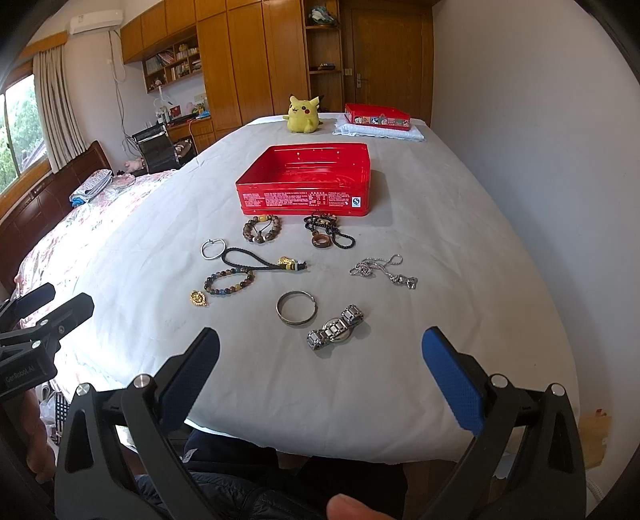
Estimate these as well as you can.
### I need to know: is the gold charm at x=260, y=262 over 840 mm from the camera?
No

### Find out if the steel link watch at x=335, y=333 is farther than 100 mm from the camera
Yes

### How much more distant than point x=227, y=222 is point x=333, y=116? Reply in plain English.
Just about 668 mm.

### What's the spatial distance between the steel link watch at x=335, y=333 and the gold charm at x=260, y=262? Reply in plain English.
It comes to 163 mm.

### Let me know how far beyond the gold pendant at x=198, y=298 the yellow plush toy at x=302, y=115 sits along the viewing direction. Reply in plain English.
Roughly 506 mm.

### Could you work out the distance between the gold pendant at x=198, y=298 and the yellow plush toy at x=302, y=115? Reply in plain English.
My estimate is 800 mm.

